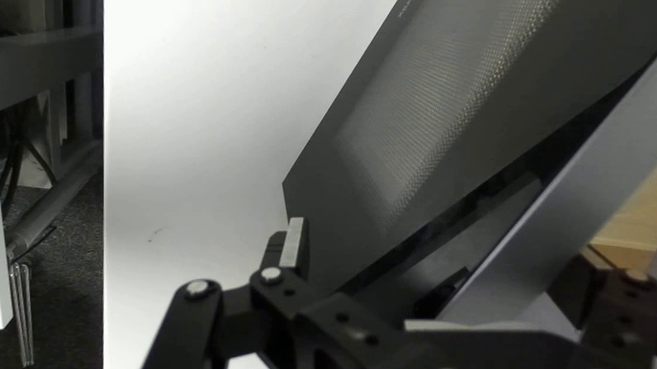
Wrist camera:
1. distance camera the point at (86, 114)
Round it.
43 inches
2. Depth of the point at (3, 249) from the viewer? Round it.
21 inches
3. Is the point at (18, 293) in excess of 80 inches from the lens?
No
